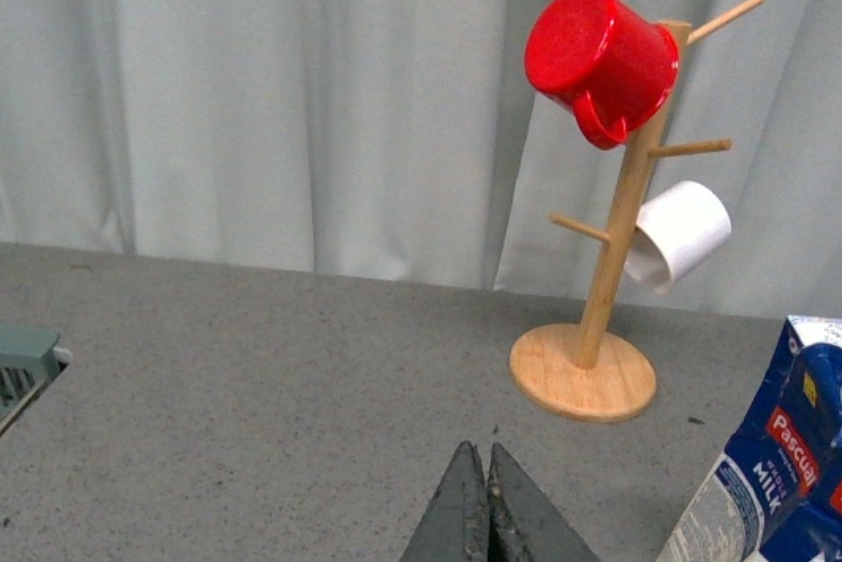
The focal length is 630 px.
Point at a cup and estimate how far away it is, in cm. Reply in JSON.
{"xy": [684, 225], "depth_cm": 48.2}
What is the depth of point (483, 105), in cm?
57.5
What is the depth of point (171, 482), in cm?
43.9
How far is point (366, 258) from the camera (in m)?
0.69
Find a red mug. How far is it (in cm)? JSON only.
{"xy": [602, 62], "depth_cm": 35.9}
